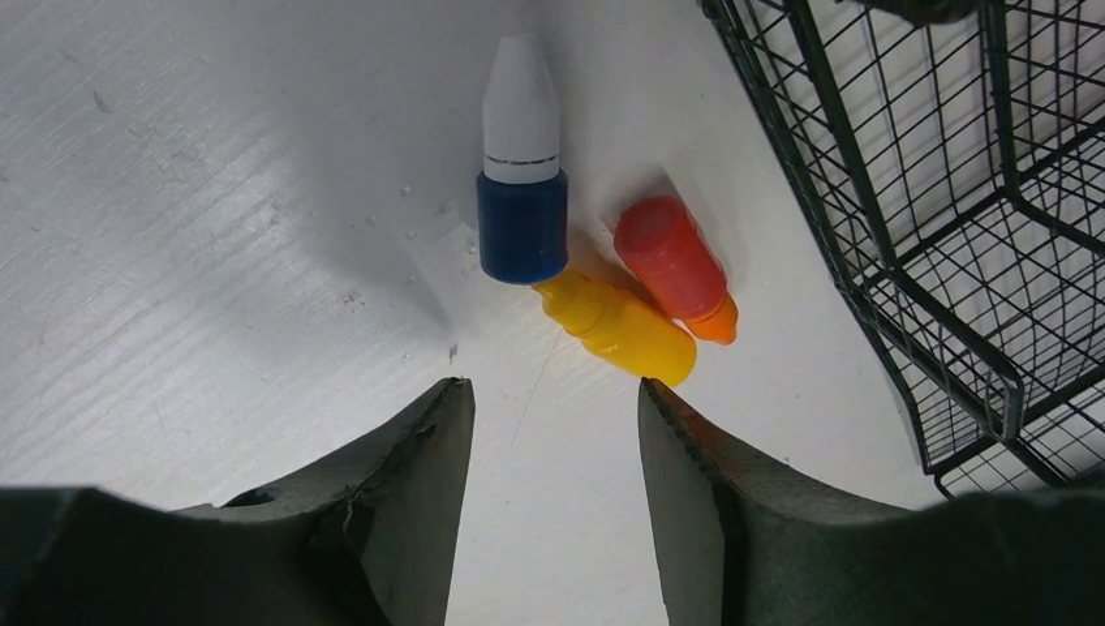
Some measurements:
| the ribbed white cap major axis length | 1.1 inches |
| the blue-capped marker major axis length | 2.1 inches |
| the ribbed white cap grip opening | 0.6 inches |
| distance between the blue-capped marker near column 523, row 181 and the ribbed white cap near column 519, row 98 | 0.7 inches |
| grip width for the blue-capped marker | 0.6 inches |
